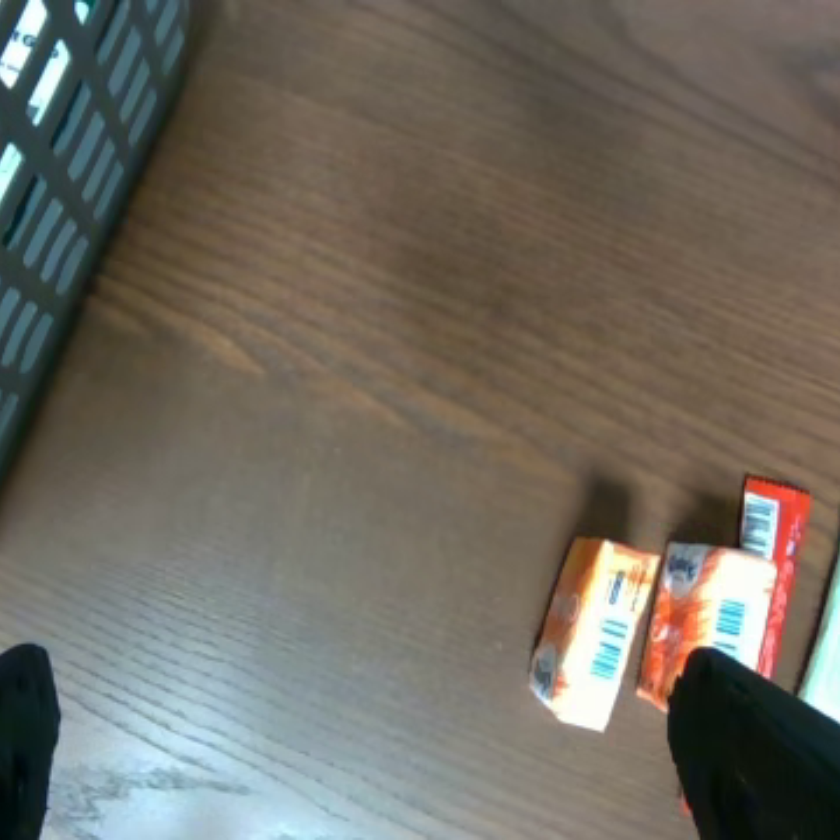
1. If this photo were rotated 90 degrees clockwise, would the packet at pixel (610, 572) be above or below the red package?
above
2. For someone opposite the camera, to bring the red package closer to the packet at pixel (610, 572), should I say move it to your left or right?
right
